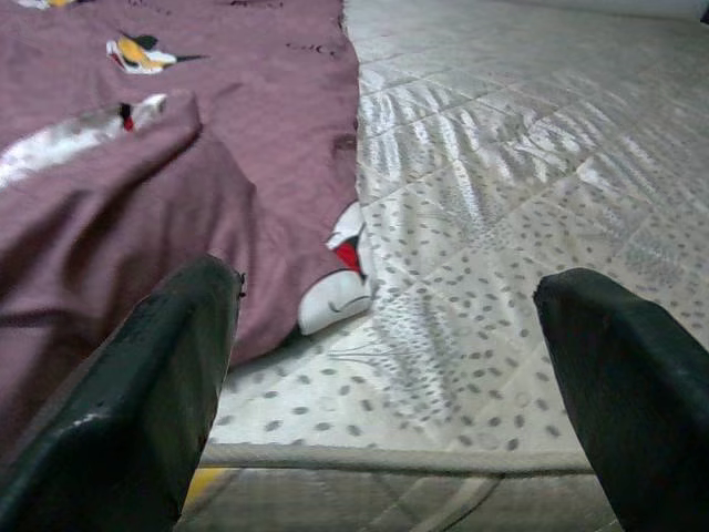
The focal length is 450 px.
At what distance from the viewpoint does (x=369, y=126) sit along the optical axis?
21.61 inches

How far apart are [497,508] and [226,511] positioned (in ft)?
0.479

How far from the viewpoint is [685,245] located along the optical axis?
1.429ft

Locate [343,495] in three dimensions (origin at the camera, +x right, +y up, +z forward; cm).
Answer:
(-0.7, -12.4, 24.1)

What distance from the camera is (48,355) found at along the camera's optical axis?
0.642ft

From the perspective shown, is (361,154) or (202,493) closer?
(202,493)

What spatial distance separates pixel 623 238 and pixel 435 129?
0.821ft

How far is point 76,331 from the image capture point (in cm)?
20.6

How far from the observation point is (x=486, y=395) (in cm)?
28.4

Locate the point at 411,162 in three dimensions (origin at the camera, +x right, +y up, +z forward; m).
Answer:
(0.060, 0.109, 0.493)

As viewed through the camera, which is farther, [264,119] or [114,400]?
[264,119]

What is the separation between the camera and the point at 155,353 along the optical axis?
63 millimetres

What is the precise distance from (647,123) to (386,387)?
644mm

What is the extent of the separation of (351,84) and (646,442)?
61.2 centimetres

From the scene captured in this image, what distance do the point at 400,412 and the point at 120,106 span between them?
28.7 centimetres

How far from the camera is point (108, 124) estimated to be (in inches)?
12.64

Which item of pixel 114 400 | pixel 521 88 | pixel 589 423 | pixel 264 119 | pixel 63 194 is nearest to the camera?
pixel 114 400

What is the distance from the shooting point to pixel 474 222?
423 mm

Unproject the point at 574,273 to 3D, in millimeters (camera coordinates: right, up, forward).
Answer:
(45, -2, 94)

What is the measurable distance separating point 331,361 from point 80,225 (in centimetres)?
15.9

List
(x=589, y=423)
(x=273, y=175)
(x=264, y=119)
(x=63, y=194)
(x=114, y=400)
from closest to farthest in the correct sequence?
(x=114, y=400), (x=589, y=423), (x=63, y=194), (x=273, y=175), (x=264, y=119)

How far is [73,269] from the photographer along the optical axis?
7.88 inches

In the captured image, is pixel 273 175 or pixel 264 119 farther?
pixel 264 119
